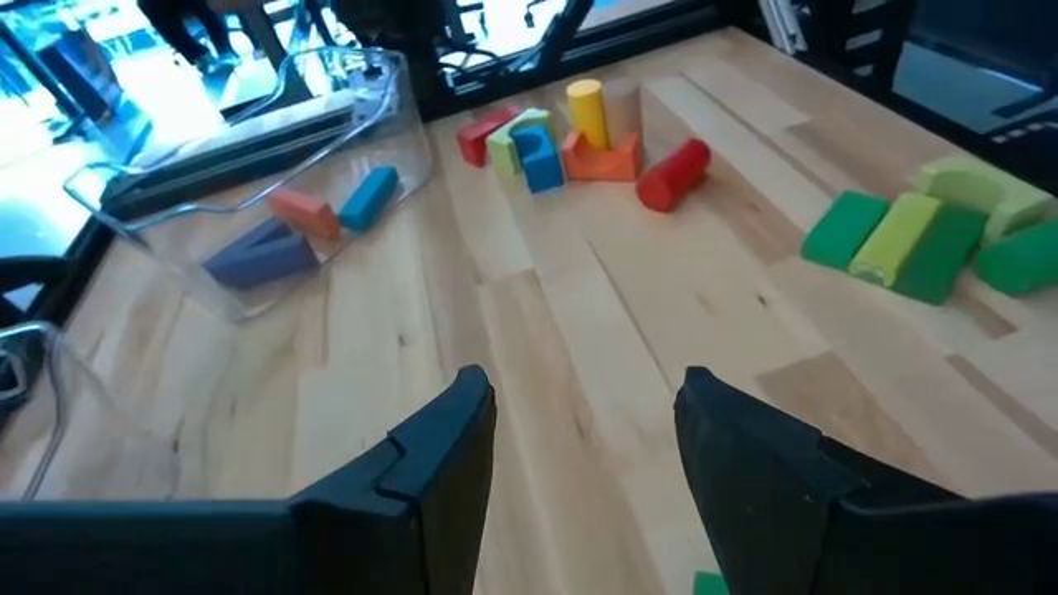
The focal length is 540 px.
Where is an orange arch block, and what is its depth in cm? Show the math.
Position in the image: (592, 164)
Endpoints: (561, 155), (640, 157)
Apparent span = sqrt((640 - 561)^2 + (157 - 155)^2) = 79 px
Real span ≈ 6.5 cm
Distance = focal length * real span / apparent span = 540 * 6.5 / 79 = 44.4 cm
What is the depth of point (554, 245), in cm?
40.1
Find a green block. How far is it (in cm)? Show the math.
Position in the image: (835, 238)
Endpoints: (823, 214), (862, 242)
Apparent span = sqrt((862 - 823)^2 + (242 - 214)^2) = 48 px
Real span ≈ 3.0 cm
Distance = focal length * real span / apparent span = 540 * 3.0 / 48 = 33.8 cm
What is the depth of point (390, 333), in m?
0.373
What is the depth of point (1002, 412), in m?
0.247
